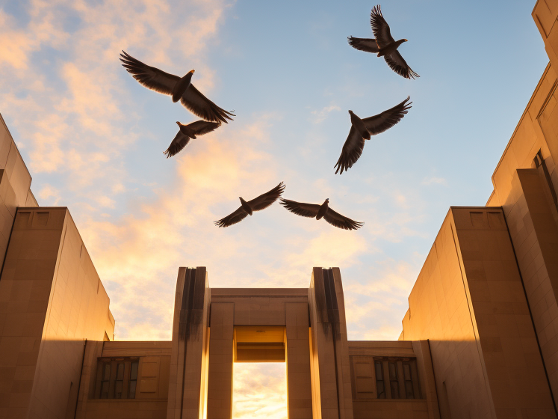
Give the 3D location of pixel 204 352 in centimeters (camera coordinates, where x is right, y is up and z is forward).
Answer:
(-313, -593, 2296)

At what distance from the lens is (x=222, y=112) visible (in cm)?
1801

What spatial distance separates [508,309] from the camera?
19963 mm

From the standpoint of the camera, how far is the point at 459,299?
21535mm

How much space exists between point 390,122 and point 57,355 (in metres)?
15.4

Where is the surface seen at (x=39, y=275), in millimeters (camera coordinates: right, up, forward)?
(-9112, -2500, 20705)

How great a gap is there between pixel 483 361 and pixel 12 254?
17737 mm

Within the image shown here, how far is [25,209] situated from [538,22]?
2054 centimetres

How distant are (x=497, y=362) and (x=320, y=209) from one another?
8.16 metres

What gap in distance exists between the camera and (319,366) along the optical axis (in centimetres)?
2155

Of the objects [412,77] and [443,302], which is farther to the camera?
[443,302]

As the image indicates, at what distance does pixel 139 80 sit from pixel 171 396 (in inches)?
457

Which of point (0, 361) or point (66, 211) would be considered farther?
point (66, 211)

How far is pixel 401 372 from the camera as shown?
25711 millimetres

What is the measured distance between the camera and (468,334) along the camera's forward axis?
2054cm

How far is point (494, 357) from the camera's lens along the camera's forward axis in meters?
19.0

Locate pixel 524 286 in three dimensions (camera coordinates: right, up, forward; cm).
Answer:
(891, -279, 2032)

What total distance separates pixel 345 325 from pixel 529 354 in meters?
6.74

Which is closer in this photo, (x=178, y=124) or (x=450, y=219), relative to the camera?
(x=178, y=124)

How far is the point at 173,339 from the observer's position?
22021 millimetres

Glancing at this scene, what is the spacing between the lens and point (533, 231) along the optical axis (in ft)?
62.9
